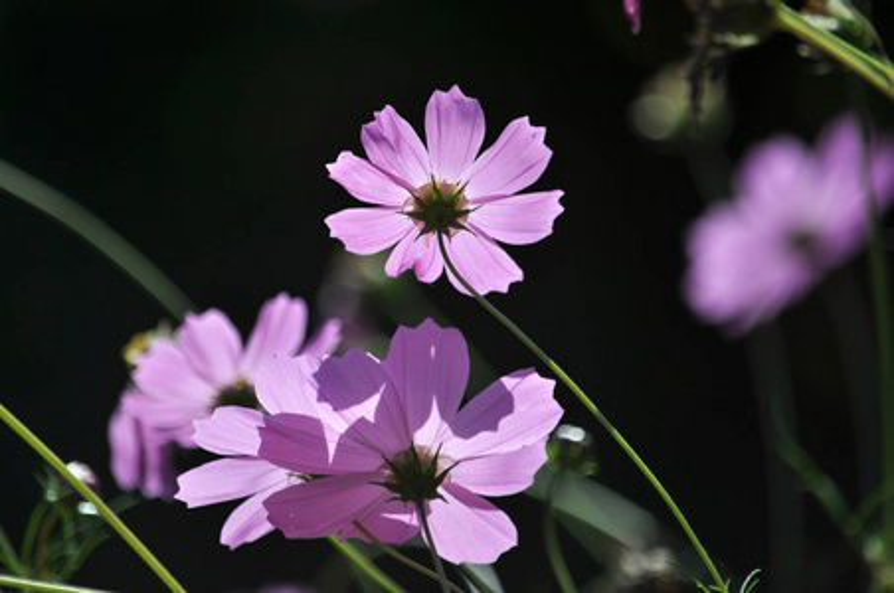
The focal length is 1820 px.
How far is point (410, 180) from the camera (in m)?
0.506
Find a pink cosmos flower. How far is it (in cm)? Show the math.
Position in the image: (404, 447)
Edge pixels: (262, 443), (542, 447)
Size in pixels = sqrt((542 - 262)^2 + (447 - 443)^2) = 280 px
True size: about 7.3 cm
Depth = focal length * true size / size in pixels = 1820 * 7.3 / 280 = 47.5 cm
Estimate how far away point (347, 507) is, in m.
0.467
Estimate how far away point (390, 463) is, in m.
0.478
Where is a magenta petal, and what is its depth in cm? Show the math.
Position in the image: (325, 505)
Edge pixels: (268, 518), (384, 489)
Size in pixels = sqrt((384 - 268)^2 + (518 - 489)^2) = 120 px
True size: about 3.0 cm
Depth = focal length * true size / size in pixels = 1820 * 3.0 / 120 = 45.5 cm
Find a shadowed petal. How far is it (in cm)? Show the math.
Position in the image: (453, 133)
Edge pixels: (449, 182), (455, 87)
Size in pixels = sqrt((455 - 449)^2 + (182 - 87)^2) = 95 px
True size: about 2.6 cm
Depth = focal length * true size / size in pixels = 1820 * 2.6 / 95 = 49.8 cm
